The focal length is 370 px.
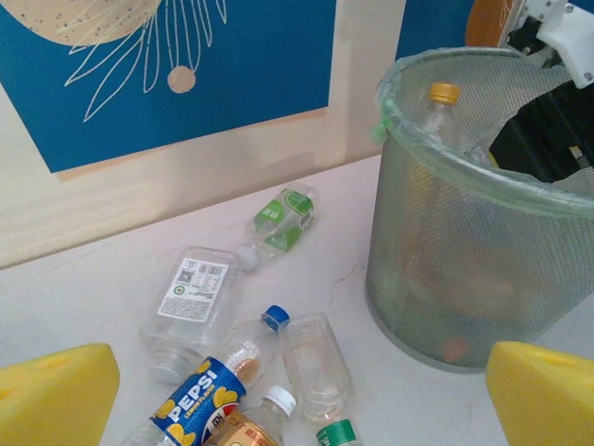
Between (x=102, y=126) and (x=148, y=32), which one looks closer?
(x=148, y=32)

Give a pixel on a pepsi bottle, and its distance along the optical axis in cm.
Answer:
(206,399), 34.7 cm

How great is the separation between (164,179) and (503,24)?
667 millimetres

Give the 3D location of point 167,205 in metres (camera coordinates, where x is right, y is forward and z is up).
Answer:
(-0.207, 0.594, 0.028)

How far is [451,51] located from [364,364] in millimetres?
360

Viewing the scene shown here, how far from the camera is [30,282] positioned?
506 mm

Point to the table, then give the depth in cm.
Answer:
(79,300), 48.8 cm

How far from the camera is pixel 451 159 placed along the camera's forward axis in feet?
0.814

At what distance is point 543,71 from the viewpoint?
394mm

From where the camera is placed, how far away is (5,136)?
42.6 cm

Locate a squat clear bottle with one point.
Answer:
(314,367)

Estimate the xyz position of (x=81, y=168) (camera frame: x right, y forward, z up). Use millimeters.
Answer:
(-287, 491, 72)

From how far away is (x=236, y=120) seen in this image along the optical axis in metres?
0.555

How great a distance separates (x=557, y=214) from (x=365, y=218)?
0.381m

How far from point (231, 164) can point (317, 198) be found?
0.498ft

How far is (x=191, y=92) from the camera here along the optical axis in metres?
0.496

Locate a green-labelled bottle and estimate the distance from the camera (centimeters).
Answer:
[281, 219], 52.9 centimeters

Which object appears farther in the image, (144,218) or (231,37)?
(144,218)

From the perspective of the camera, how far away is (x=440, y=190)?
27.2 centimetres

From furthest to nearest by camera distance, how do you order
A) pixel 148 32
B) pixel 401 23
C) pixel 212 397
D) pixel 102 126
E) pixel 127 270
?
pixel 401 23 > pixel 127 270 > pixel 102 126 > pixel 148 32 > pixel 212 397

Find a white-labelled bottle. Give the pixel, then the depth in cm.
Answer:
(196, 295), 44.0 cm

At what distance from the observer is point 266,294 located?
0.501 m
